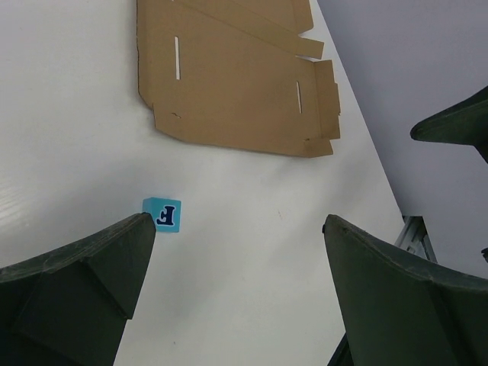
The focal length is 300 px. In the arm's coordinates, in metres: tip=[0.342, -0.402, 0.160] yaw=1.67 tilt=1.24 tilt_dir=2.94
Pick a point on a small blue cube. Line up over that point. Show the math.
Small blue cube: at (165, 211)
Where the gripper would land: (134, 233)
Offset right in the image ≈ 0.019 m
Offset up in the image ≈ 0.019 m
Image right, in the arm's axes = (cos(yaw), sin(yaw)) = (cos(1.67), sin(1.67)) = (-0.099, 0.995)
Image up, in the arm's axes = (-sin(yaw), cos(yaw)) = (-0.995, -0.099)
Move = offset right × image right + offset up × image up = 0.019 × (-0.099, 0.995) + 0.019 × (-0.995, -0.099) = (-0.021, 0.017) m
Goal = tip + move = (0.342, -0.402) + (-0.021, 0.017) = (0.321, -0.385) m
Length of the move = √((-0.021)² + 0.017²) = 0.027 m
Lined up already (within 0.02 m)? 0.027 ≥ 0.02, so no
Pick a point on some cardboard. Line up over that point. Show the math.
Cardboard: at (238, 91)
Where the gripper would land: (134, 233)
Offset right in the image ≈ 0.106 m
Offset up in the image ≈ 0.175 m
Image right, in the arm's axes = (cos(yaw), sin(yaw)) = (cos(1.67), sin(1.67)) = (-0.099, 0.995)
Image up, in the arm's axes = (-sin(yaw), cos(yaw)) = (-0.995, -0.099)
Move = offset right × image right + offset up × image up = 0.106 × (-0.099, 0.995) + 0.175 × (-0.995, -0.099) = (-0.185, 0.088) m
Goal = tip + move = (0.342, -0.402) + (-0.185, 0.088) = (0.157, -0.314) m
Length of the move = √((-0.185)² + 0.088²) = 0.205 m
Lined up already (within 0.02 m)? 0.205 ≥ 0.02, so no
